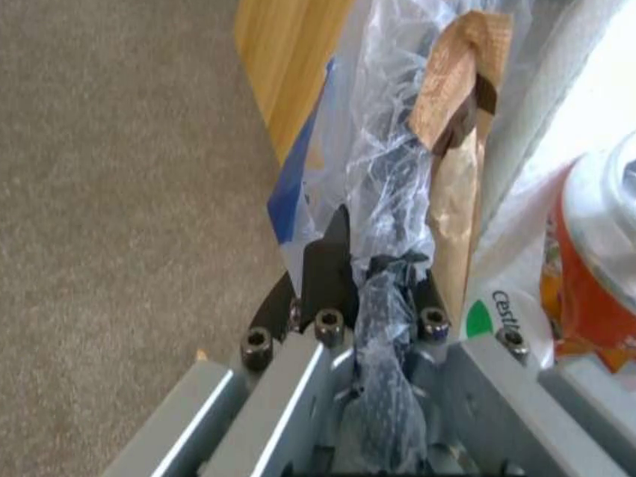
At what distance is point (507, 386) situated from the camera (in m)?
0.075

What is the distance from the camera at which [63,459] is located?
32.6cm

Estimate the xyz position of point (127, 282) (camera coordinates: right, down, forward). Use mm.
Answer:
(-219, 38, 419)

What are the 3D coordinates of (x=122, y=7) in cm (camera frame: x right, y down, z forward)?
(-33.3, -29.6, 61.9)

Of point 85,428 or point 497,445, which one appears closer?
point 497,445

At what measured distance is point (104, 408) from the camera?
1.167 feet

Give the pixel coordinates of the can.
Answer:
[616,265]

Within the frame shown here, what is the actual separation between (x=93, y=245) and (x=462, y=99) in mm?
434

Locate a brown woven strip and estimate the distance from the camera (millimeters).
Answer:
[456,138], 116 millimeters

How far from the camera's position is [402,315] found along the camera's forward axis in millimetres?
103

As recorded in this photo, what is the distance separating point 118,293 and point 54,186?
131mm

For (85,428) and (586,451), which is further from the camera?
(85,428)

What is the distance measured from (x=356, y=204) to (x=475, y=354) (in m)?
0.054

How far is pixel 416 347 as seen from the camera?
9.8 centimetres

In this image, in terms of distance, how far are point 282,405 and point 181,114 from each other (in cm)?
55.9

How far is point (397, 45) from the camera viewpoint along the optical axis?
4.96 inches

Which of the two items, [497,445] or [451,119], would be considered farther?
[451,119]

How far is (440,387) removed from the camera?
3.75 inches

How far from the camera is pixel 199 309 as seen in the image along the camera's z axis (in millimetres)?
440
